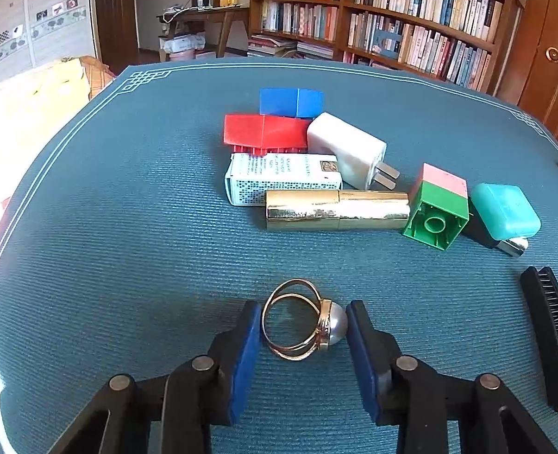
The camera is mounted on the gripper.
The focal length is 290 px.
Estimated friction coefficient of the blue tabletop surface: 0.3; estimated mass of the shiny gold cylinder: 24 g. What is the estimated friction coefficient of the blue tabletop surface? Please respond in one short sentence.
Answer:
The estimated friction coefficient of the blue tabletop surface is 0.3.
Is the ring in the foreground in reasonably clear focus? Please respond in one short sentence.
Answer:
Yes, the ring is in reasonably clear focus.
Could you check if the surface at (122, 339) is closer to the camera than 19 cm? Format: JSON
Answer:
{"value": true}
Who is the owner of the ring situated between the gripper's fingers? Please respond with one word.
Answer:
Unknown
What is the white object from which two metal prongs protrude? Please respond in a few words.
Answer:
A power plug adapter
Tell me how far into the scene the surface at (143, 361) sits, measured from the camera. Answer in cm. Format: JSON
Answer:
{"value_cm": 10.9}
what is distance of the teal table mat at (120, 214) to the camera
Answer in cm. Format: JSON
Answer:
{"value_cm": 16.7}
